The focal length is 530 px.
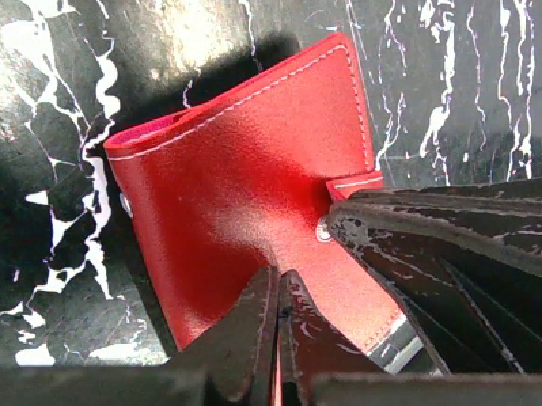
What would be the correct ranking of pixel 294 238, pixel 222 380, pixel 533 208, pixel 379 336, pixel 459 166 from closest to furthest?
pixel 222 380
pixel 533 208
pixel 294 238
pixel 379 336
pixel 459 166

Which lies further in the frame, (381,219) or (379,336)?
(379,336)

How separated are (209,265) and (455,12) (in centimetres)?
13.7

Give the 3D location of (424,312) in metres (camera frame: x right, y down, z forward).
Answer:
(0.039, 0.028, 0.134)

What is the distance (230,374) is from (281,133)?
0.254ft

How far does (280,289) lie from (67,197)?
0.178ft

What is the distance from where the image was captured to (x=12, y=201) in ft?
0.381

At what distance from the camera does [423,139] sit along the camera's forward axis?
20.4 centimetres

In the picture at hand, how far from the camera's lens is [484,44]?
0.706 ft

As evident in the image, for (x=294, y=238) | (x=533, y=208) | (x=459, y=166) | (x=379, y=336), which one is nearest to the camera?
(x=533, y=208)

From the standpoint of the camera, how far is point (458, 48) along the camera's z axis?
20.4 cm

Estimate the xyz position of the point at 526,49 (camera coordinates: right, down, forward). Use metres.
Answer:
(0.116, -0.070, 0.237)

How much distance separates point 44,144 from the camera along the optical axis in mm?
117

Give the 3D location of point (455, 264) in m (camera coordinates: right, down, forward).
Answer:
(0.041, 0.014, 0.117)

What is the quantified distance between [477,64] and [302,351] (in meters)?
0.171

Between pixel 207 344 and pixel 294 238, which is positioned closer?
pixel 207 344

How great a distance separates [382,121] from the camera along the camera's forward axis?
18.7 centimetres

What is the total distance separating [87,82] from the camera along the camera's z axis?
0.120 metres

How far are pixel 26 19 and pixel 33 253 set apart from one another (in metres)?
0.051

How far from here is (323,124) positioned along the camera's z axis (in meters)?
0.148

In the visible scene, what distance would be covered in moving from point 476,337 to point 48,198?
104mm

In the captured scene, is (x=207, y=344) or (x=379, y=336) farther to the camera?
(x=379, y=336)

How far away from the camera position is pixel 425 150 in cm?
20.8
